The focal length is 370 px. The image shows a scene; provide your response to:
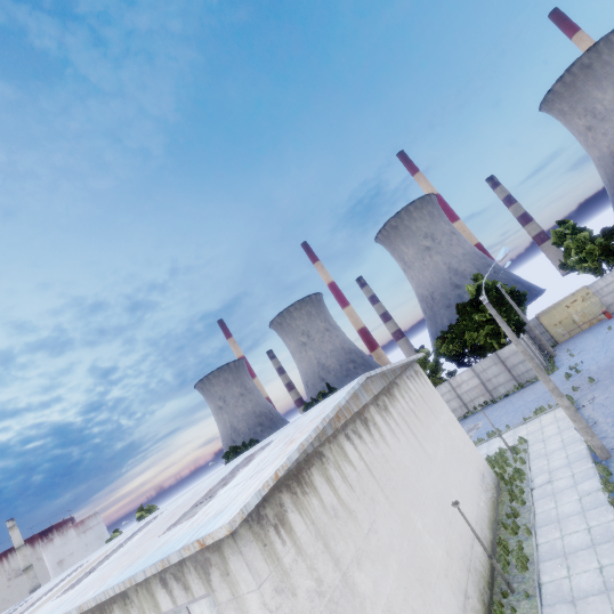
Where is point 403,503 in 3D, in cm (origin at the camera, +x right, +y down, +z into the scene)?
(336, 678, 1249)

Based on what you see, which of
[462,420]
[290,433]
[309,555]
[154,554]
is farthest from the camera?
[462,420]

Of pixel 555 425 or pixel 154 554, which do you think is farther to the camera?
pixel 555 425

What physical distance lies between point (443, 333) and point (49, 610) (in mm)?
39554

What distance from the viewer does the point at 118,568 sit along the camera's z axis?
1138 cm

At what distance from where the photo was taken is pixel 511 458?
71.0ft

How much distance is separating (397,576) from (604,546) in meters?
7.57

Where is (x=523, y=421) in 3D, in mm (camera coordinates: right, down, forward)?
(15678, 8336, 25603)

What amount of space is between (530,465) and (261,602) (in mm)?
18169

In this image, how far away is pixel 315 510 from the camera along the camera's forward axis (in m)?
9.64

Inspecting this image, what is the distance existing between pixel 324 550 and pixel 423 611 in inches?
156

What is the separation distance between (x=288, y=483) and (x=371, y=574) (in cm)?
333

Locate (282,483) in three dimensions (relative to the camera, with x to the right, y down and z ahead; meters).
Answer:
(-0.58, 4.49, 9.42)

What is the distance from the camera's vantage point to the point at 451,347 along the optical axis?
39.1 metres

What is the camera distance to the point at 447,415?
20227mm

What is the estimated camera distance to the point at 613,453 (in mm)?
15856

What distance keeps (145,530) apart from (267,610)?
11.4m

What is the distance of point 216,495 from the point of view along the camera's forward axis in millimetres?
11467

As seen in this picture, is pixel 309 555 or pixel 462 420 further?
pixel 462 420

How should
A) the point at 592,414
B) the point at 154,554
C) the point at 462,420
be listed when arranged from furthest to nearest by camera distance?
1. the point at 462,420
2. the point at 592,414
3. the point at 154,554

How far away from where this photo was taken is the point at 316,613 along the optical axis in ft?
26.3

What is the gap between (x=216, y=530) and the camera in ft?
24.1

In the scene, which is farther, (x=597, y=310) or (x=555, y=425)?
(x=597, y=310)
